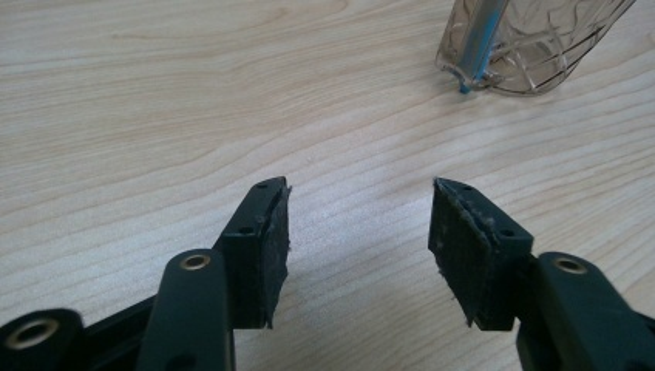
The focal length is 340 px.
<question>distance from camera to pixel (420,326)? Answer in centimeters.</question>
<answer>Estimated at 11.2 centimeters.</answer>
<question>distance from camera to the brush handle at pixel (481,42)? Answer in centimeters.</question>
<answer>Estimated at 14.4 centimeters.</answer>
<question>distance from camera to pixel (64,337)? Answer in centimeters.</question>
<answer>Estimated at 5.0 centimeters.</answer>
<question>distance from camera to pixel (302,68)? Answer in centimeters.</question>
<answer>Estimated at 17.9 centimeters.</answer>
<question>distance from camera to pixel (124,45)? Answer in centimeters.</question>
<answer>Estimated at 17.8 centimeters.</answer>
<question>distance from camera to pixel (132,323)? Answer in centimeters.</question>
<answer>Estimated at 6.2 centimeters.</answer>
